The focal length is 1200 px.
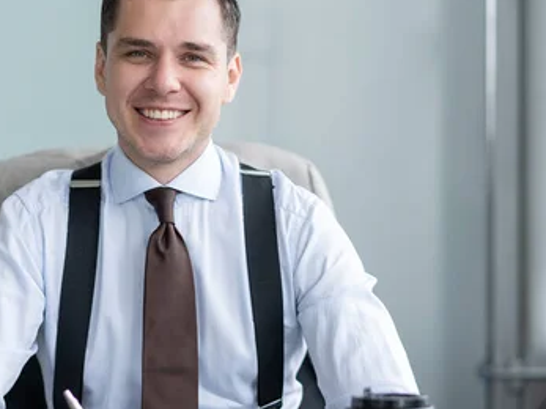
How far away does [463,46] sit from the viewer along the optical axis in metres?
3.44

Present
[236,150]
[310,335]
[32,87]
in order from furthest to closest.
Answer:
1. [32,87]
2. [236,150]
3. [310,335]

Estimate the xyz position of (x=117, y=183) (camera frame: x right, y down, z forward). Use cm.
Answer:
(-23, -3, 176)

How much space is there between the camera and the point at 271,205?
1.77 meters

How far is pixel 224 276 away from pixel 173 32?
36cm

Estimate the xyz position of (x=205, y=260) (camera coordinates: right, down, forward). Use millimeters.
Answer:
(-98, 81, 1729)

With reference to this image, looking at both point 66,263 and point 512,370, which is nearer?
point 66,263

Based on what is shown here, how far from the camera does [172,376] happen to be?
1.60 meters

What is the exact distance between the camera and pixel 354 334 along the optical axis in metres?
1.58

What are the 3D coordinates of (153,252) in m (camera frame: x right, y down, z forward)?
(-0.16, 0.07, 1.64)

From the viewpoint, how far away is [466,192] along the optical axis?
11.3 feet

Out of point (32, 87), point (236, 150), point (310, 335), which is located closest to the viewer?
point (310, 335)

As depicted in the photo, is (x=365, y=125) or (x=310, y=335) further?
(x=365, y=125)

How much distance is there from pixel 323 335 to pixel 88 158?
1.97 ft

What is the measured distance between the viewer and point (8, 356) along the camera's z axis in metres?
1.57

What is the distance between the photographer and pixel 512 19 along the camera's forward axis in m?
3.41

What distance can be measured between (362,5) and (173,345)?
2.00 metres

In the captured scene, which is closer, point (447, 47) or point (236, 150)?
point (236, 150)

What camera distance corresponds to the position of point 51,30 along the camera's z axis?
3245 mm

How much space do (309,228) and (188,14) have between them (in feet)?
1.16

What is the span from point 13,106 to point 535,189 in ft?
4.77

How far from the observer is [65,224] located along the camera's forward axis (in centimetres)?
172

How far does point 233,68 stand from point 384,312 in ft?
1.66
